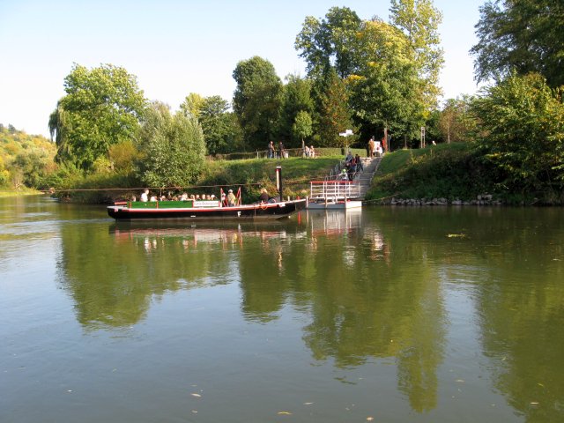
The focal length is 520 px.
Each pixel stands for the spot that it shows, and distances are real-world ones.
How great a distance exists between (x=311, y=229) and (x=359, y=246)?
596 centimetres

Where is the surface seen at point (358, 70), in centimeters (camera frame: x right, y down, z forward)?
(872, -1619, 5894)

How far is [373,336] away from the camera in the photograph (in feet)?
26.4

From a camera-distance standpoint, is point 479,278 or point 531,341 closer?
point 531,341

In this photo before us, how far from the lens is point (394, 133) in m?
50.9

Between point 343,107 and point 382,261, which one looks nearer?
point 382,261

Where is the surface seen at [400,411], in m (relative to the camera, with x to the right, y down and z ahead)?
(1.31, 2.21, 5.69)

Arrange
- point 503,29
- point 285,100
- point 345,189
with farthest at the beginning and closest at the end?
point 285,100 > point 503,29 > point 345,189

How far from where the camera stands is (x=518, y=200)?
1298 inches

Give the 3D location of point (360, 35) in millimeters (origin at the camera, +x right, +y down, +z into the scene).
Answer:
(8624, -19223, 56312)

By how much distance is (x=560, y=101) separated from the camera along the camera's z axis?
35.6 meters

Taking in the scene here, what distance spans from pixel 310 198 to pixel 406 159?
348 inches

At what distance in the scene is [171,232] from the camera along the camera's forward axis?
77.5 ft

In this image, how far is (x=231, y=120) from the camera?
64.1m

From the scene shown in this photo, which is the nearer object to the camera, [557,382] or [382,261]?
[557,382]

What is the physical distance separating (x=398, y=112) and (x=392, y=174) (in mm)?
13497

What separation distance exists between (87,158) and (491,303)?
58798 millimetres

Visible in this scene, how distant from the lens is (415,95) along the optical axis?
52.6m

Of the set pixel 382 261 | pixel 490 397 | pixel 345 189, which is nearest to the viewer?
pixel 490 397

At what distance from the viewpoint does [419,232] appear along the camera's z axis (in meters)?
20.3

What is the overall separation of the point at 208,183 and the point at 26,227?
20.6 metres

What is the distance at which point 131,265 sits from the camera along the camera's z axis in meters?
14.8

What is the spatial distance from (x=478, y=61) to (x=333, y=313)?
4711 cm
